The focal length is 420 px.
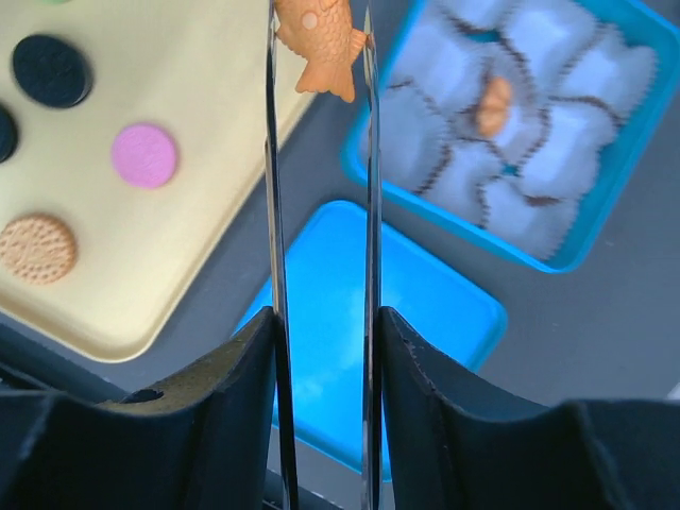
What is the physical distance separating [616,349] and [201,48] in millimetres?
430

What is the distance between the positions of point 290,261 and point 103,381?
0.178 meters

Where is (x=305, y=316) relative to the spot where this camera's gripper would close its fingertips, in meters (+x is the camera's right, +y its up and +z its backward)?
(-0.024, -0.026, -0.184)

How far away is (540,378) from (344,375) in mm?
178

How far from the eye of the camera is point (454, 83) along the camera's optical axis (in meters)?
0.299

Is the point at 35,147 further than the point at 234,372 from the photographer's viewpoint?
Yes

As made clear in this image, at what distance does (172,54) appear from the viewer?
0.953 feet

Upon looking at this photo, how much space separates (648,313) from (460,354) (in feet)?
0.599

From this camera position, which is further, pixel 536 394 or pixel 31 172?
pixel 536 394

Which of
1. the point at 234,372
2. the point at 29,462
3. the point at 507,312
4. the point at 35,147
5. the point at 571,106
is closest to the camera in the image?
the point at 29,462

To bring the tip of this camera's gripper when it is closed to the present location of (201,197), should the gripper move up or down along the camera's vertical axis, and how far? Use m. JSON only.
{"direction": "up", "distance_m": 0.066}

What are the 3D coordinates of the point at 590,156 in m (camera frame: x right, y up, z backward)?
(0.194, 0.079, -0.320)

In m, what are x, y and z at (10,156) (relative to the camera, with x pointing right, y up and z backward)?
(-0.229, 0.071, -0.286)

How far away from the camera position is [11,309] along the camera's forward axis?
0.965ft

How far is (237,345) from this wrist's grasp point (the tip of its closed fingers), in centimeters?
5.1

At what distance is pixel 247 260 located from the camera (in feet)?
1.056

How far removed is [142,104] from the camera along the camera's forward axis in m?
0.293

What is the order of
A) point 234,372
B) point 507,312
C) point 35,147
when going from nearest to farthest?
point 234,372 → point 35,147 → point 507,312

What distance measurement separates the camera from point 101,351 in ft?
1.023

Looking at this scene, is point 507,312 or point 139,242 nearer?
point 139,242

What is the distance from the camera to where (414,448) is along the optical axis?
79 millimetres

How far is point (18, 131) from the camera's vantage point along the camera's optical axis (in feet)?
0.933

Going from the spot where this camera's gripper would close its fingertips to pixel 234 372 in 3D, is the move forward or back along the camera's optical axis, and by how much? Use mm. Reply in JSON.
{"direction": "back", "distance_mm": 62}

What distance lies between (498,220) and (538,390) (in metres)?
0.169

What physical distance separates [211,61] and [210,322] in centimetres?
19.4

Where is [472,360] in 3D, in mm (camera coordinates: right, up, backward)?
(114, -88, -359)

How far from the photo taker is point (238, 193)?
0.311 meters
